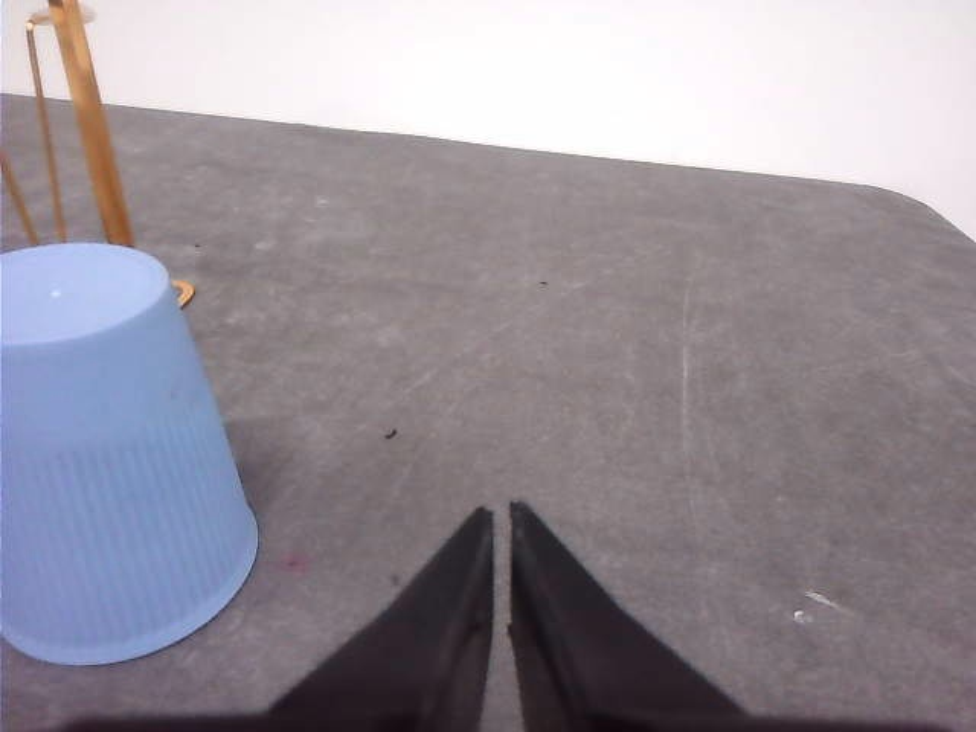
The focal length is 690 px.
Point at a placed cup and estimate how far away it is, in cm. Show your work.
Pixel: (130, 529)
Edges: (128, 247), (128, 658)
Size in pixels = 658 − 247 = 411 px
True size ≈ 12.5 cm
Depth = focal length × true size / size in pixels = 690 × 12.5 / 411 = 21.0 cm
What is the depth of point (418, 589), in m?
0.092
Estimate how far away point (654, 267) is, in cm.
48.9
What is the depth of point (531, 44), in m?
0.635
